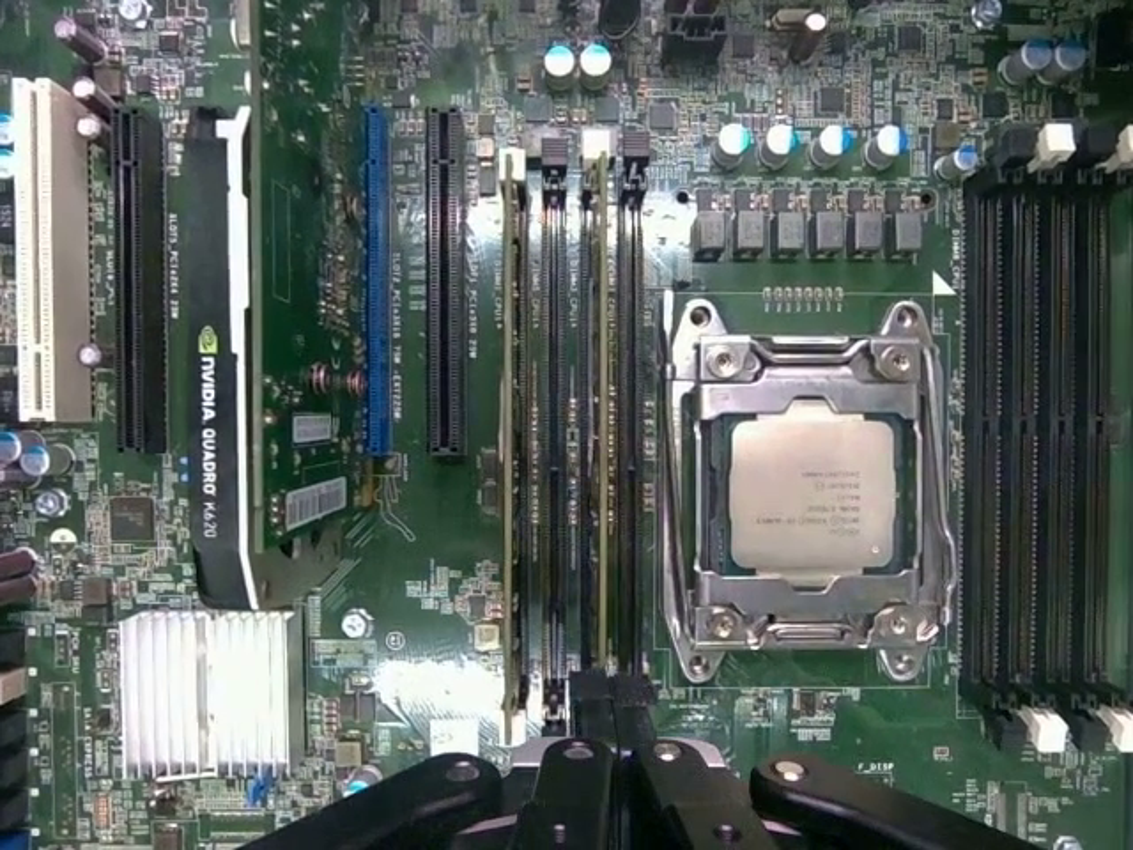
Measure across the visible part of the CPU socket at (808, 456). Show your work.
True size ≈ 8.2 cm
Edge pixels: (808, 337), (808, 647)
Size in the image = 647 − 337 = 310 px
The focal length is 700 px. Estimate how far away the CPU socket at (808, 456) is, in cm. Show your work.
Distance = focal length × true size / size in the image = 700 × 8.2 / 310 = 18.5 cm
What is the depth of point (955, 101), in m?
0.19
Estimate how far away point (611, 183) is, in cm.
18.6
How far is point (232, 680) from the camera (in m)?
0.18
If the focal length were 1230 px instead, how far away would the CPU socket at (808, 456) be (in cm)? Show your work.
Distance = focal length × true size / size in the image = 1230 × 8.2 / 310 = 32.5 cm
